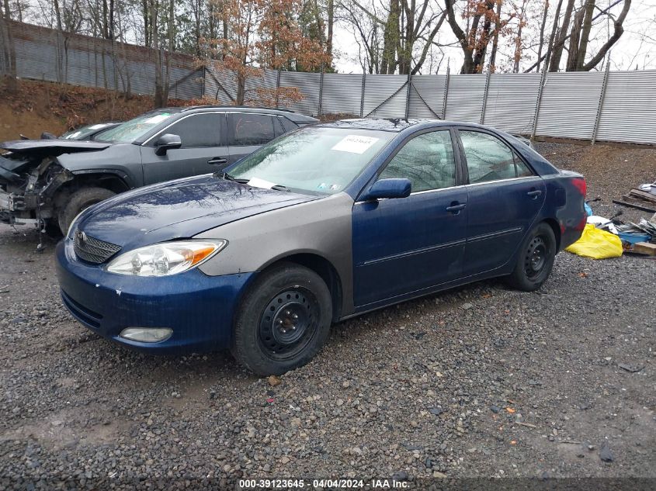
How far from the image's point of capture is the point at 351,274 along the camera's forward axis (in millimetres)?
3506

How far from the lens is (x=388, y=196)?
11.6ft

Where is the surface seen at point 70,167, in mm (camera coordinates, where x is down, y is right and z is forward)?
(-861, -2859, 5605)

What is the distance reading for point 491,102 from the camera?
1742 cm

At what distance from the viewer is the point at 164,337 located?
2.87 meters

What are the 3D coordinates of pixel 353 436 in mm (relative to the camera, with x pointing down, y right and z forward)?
(1047, 141, 2771)

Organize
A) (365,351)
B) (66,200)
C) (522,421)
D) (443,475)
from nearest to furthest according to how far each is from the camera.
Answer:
(443,475) → (522,421) → (365,351) → (66,200)

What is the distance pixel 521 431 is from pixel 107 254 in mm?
2636

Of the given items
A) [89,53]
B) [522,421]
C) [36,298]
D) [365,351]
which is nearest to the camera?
[522,421]

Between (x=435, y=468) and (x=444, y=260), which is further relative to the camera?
(x=444, y=260)

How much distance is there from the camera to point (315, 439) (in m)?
2.73

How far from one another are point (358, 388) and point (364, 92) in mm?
19168

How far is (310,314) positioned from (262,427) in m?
0.83

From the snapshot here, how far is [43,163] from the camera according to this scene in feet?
19.0

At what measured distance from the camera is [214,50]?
50.0ft

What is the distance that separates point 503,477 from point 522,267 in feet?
9.11

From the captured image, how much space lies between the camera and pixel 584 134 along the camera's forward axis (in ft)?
50.1

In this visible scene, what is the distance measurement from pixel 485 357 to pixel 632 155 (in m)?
12.6

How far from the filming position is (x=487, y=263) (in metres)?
4.54

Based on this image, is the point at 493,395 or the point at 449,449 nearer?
the point at 449,449

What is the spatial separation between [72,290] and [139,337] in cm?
63

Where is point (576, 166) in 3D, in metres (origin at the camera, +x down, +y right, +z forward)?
(-2.21, 6.92, 14.08)

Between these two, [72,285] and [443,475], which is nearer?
[443,475]
